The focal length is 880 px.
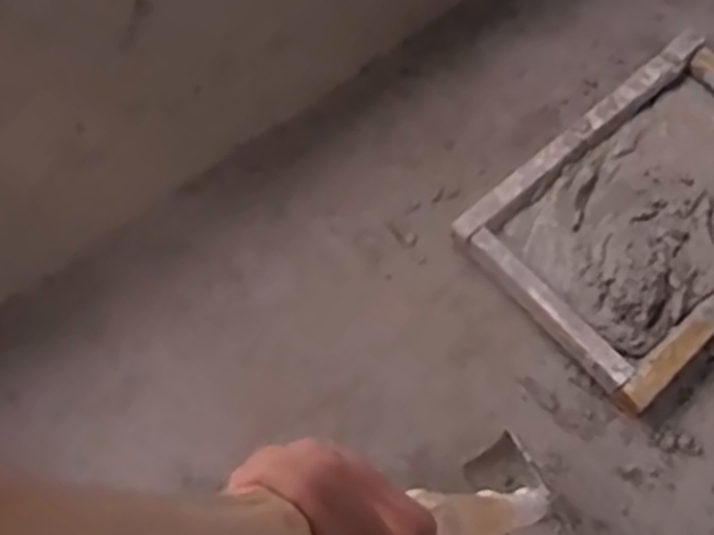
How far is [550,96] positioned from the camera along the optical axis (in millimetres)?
1824

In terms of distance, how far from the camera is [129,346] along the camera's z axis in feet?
5.095

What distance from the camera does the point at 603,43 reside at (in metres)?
1.879

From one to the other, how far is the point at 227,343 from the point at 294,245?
21.2 cm

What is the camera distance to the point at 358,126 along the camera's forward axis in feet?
5.733

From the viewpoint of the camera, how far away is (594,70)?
185.4 centimetres

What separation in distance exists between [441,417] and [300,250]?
39.6 cm

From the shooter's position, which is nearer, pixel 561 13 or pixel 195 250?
pixel 195 250

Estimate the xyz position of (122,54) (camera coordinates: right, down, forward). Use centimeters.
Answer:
(-33.3, -30.3, 128.2)

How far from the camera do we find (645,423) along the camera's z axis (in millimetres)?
1546

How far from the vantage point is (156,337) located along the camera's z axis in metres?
1.558

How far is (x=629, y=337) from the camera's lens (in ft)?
5.106

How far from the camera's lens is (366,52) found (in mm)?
1776

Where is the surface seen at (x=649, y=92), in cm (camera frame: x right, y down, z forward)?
(59.3, -35.6, 174.9)

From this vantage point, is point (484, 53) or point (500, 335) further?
point (484, 53)

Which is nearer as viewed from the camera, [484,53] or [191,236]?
[191,236]

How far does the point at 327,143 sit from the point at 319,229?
194mm

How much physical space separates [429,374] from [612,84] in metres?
0.772

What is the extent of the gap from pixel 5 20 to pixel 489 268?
2.853ft

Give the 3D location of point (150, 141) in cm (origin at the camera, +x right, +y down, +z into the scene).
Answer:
(-34.2, -21.0, 149.2)

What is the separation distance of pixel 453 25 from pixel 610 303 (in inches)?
27.09
